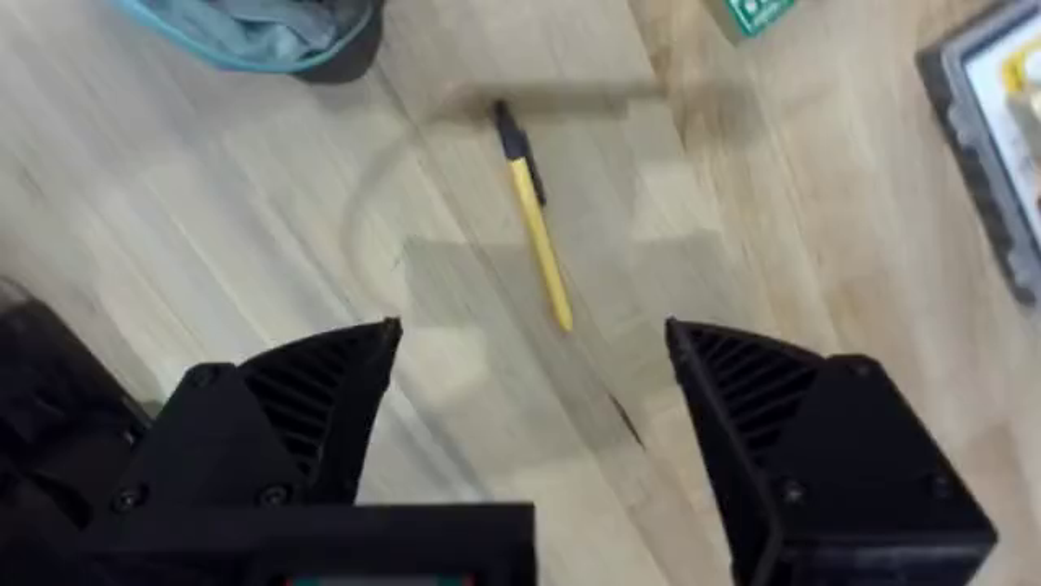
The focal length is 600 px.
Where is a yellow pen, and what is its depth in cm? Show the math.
Pixel: (514, 139)
Endpoints: (503, 101), (570, 331)
Size in pixels = sqrt((570 - 503)^2 + (331 - 101)^2) = 240 px
Actual size: about 14.4 cm
Depth = focal length * actual size / size in pixels = 600 * 14.4 / 240 = 36.0 cm
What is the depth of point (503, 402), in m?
0.400
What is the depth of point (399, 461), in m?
0.412
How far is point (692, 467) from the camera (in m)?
0.428
